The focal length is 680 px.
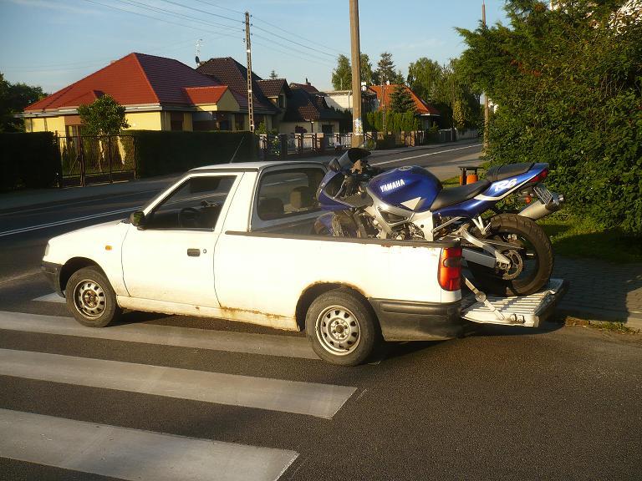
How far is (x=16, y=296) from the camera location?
27.5 ft

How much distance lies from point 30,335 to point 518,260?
471 centimetres

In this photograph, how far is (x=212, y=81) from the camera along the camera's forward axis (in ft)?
176

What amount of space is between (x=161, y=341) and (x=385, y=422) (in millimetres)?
2719

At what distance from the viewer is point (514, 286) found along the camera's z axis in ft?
20.5

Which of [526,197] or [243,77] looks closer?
[526,197]

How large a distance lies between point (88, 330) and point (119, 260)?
0.83 m

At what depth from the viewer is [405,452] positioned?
13.1ft

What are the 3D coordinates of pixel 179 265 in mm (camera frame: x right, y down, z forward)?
(-1287, 224, 6191)

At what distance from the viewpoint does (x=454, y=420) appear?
14.6ft

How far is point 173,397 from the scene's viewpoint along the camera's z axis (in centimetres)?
497

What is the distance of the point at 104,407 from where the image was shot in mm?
4797

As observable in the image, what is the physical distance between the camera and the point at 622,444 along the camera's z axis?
13.2ft

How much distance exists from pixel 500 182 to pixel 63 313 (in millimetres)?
4843

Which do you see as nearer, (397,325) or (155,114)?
(397,325)

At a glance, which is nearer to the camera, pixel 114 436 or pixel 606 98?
pixel 114 436

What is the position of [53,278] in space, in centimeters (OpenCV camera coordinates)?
(-274, 39, 697)

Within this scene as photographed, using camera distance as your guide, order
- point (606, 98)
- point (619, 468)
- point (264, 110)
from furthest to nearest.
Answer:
point (264, 110) > point (606, 98) > point (619, 468)

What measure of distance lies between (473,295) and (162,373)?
2.60 metres

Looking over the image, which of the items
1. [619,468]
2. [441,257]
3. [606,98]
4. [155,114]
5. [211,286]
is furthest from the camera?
[155,114]

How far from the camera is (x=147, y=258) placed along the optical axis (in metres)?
6.39

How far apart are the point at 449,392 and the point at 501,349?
1159 mm

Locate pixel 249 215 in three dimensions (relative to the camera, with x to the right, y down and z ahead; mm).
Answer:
(-634, -226, 6051)
